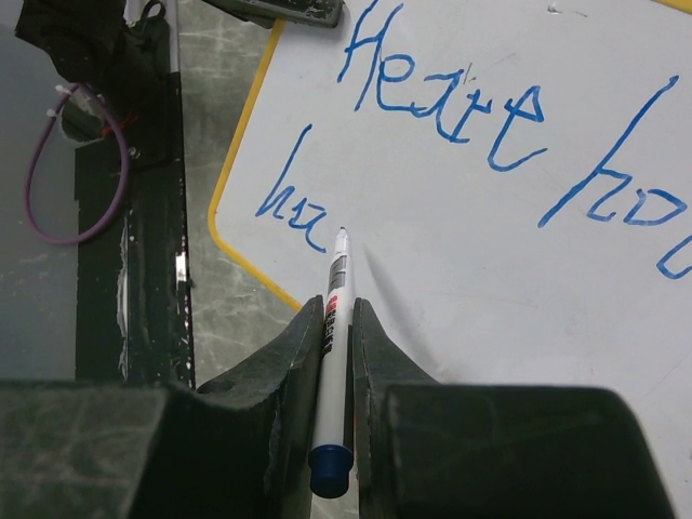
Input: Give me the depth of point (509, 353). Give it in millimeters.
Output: I'd estimate 195 mm.
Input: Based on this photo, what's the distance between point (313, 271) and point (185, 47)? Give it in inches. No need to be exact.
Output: The distance is about 16 in.
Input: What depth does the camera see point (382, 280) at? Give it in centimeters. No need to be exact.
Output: It's about 22 cm away.
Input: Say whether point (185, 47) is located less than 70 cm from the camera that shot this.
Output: yes
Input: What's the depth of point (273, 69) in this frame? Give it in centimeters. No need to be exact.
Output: Close to 23 cm.
